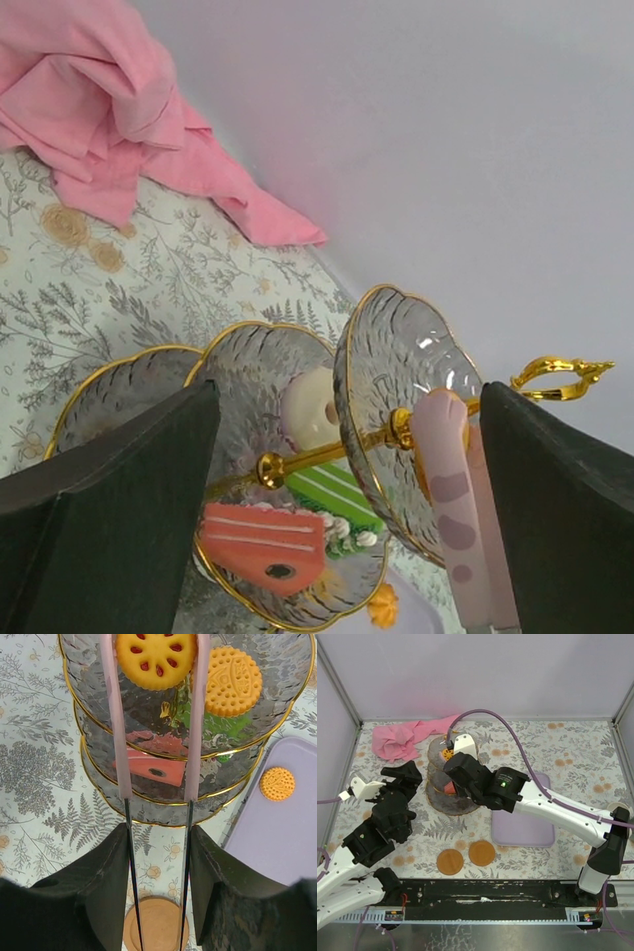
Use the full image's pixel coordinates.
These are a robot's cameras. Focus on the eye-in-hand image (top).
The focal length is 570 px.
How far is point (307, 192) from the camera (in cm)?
69.7
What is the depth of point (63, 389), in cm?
40.9
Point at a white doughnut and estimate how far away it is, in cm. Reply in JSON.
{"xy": [309, 403], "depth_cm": 39.5}
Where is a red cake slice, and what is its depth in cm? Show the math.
Location: (263, 544)
Opposite edges: (256, 586), (268, 507)
Apparent span = √((268 - 256)² + (586 - 507)²) = 80 px
True span ≈ 4.3 cm
Distance from the camera = focal length × true span / apparent span = 570 × 4.3 / 80 = 30.6 cm
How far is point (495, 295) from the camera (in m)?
0.73
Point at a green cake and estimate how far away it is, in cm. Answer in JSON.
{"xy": [338, 490], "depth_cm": 37.5}
